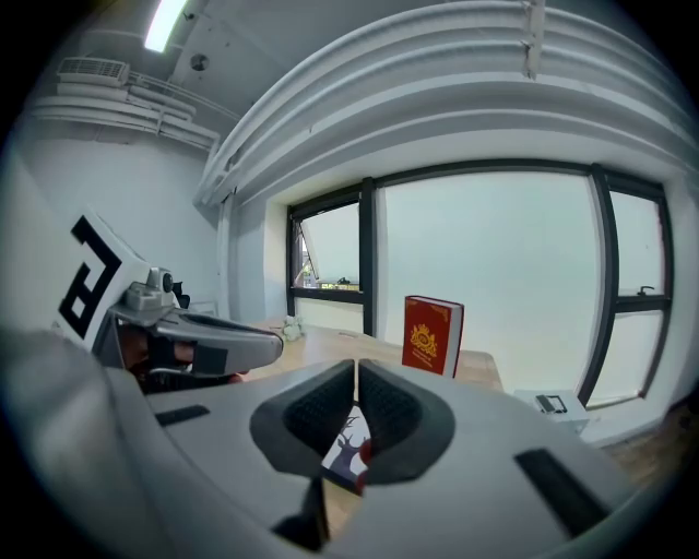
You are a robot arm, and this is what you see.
Operator: How far is the red book near 431,336 from where the picture was taken in inches?
Robot: In this image, the depth of the red book near 431,336 is roughly 14.0 inches.
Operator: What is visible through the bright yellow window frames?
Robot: The window frames are not bright yellow but black or dark grey, and the panes are mostly pale and frosted, with a small view of the outside through the opening at the left.
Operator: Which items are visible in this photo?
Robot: The photo shows a book standing on a table, a flat item with a deer picture, gripper devices, windows, ceiling pipes and a lit ceiling lamp.
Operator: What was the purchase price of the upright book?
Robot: The purchase price of the upright book cannot be determined from this photo.
